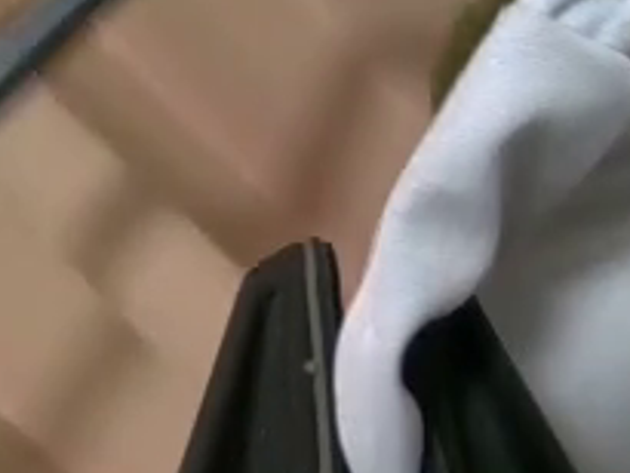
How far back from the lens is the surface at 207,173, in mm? 586 millimetres
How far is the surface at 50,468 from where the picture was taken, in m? 0.625 metres
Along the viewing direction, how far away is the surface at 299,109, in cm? 57.3 centimetres
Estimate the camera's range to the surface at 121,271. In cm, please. 49.8 centimetres
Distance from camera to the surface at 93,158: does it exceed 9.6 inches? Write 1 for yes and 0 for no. 1
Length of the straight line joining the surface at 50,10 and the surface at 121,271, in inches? 7.2 inches
